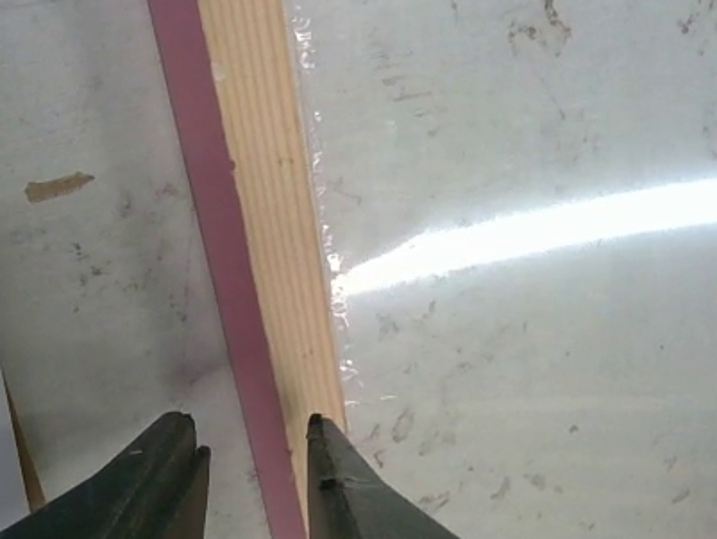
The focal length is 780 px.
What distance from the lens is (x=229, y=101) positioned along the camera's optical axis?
5.84 inches

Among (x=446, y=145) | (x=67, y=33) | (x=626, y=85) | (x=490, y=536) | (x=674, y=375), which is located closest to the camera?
(x=67, y=33)

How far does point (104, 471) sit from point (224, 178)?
6.8 centimetres

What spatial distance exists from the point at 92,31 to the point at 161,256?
0.043 metres

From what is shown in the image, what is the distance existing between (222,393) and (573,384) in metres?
0.127

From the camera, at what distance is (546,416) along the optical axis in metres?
0.246

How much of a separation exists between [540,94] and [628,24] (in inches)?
1.35

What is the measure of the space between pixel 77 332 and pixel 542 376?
0.478 feet

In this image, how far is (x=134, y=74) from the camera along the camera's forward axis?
0.139m

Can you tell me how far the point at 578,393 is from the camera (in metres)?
0.253

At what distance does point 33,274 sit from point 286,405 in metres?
0.065

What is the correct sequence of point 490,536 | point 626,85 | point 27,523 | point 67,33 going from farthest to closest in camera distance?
point 490,536, point 626,85, point 67,33, point 27,523

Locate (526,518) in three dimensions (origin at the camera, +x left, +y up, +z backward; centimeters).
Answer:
(-5.5, -8.3, -25.7)

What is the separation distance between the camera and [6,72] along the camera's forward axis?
0.126m

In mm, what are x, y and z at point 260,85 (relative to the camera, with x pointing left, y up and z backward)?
(19, 35, -150)

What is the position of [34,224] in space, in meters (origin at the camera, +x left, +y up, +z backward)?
(0.058, 0.008, -0.135)

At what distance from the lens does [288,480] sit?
0.185m

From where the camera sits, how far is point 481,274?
8.27 inches

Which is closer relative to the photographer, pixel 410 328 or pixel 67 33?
pixel 67 33

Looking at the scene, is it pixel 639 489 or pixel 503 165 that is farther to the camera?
pixel 639 489

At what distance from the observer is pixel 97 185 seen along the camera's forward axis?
0.460 feet

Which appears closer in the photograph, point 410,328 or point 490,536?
point 410,328

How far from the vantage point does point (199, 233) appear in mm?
155
